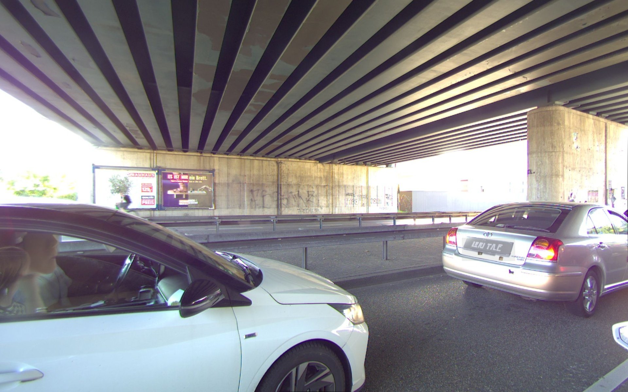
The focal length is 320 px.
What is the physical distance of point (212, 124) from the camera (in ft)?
54.7

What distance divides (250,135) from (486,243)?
17126mm

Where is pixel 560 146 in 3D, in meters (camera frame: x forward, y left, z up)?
(12.17, -9.21, 1.88)

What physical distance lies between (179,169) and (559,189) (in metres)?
22.4

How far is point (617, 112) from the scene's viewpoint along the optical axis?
1457cm

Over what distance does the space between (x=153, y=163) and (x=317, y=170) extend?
44.2 ft

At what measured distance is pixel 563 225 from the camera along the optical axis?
4.27 meters

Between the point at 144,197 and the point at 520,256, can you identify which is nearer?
the point at 520,256

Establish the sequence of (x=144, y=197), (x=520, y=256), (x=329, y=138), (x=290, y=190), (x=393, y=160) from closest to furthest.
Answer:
(x=520, y=256) < (x=329, y=138) < (x=144, y=197) < (x=290, y=190) < (x=393, y=160)

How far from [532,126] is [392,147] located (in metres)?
13.1

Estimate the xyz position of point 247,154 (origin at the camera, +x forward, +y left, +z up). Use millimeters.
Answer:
(26546, 5648, 3496)

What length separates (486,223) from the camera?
4.63m

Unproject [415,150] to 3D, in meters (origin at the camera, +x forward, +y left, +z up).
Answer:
(27.32, -8.41, 3.93)

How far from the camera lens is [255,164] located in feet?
87.1

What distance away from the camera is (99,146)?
2126 centimetres

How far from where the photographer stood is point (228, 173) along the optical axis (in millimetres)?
25408

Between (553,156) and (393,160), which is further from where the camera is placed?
(393,160)

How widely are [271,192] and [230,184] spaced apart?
140 inches

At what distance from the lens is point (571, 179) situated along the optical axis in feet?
41.5

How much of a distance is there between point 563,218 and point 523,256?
0.91 meters

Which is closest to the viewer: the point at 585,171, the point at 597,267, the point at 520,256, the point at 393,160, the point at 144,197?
the point at 520,256

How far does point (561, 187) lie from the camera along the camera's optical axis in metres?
12.3
